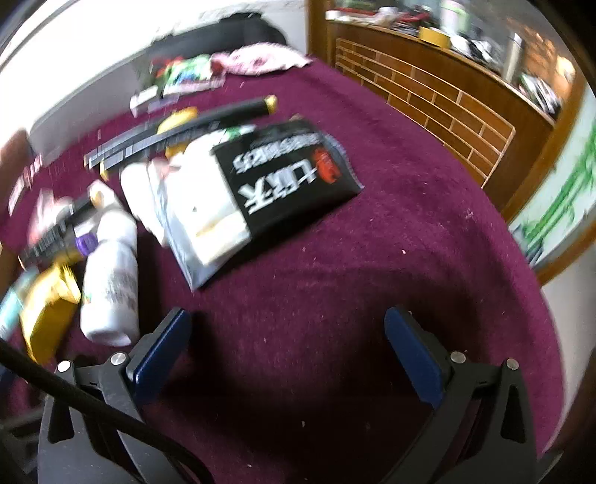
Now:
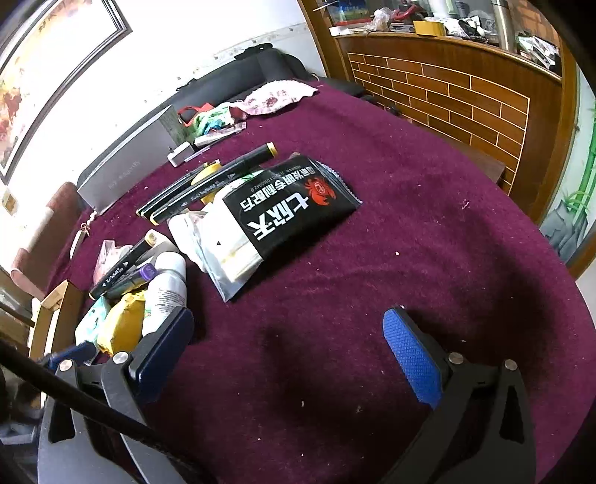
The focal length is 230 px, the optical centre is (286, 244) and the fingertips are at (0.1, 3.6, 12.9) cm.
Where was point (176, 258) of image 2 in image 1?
[126, 226]
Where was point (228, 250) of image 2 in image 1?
[206, 220]
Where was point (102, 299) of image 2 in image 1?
[34, 271]
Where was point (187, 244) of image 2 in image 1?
[144, 206]
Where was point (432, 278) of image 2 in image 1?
[437, 284]
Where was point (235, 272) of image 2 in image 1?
[210, 252]
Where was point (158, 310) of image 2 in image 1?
[100, 297]
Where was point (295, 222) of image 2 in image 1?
[297, 197]
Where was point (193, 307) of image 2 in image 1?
[145, 292]
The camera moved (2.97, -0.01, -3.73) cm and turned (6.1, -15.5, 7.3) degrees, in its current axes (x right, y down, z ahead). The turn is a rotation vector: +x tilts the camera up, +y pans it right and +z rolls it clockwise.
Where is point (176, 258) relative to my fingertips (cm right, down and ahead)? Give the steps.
In image 1: (126, 226)
Lens distortion: too large to triangulate
Depth by eye ≈ 18.2 cm
Right of the camera ≈ -9.5 cm
Down from the camera ≈ 1.2 cm
From the fingertips = (right, down, depth) - fingertips = (-9.5, 1.2, 18.2) - (0.1, 3.6, 12.9) = (-9.6, -2.4, 5.3) cm
Is that point where the fingertips would close? no
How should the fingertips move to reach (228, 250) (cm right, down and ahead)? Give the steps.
In image 1: (206, 220)
Lens distortion: small
With the camera's turn undone = (206, 220) rotated by (-6.1, 15.5, -7.3) degrees = (271, 251)
Shift in x = 271 - 228 = 43 px
Pixels from centre = 271 - 286 = -15 px
Depth = (focal length × move right - pixels from centre × move ahead) / shift = (230 × 2.97 - (-15) × (-3.73)) / 43 = (683.1 - 55.95) / 43 = 627.15 / 43 = 14.6 cm
Right of the camera = (x - centre x) × depth / focal length = (228 - 286) × 14.6 / 230 = -3.7 cm
Down from the camera = (y - centre y) × depth / focal length = (250 - 244) × 14.6 / 230 = 0.4 cm
From the fingertips = (right, down, depth) - fingertips = (-3.7, 0.4, 14.6) - (0.1, 3.6, 12.9) = (-3.8, -3.2, 1.7) cm
Is that point where the fingertips would close? no
